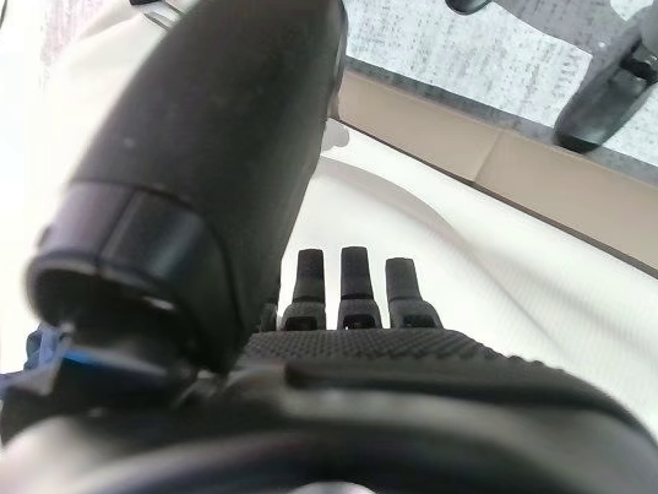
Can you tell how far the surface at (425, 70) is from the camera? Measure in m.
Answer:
About 0.722m.
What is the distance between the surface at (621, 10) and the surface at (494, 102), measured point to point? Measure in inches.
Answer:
About 8.2in.
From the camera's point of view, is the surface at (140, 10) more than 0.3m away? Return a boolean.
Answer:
True
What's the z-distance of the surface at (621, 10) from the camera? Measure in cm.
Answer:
About 58.4cm.
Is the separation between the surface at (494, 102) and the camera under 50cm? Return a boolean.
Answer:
False
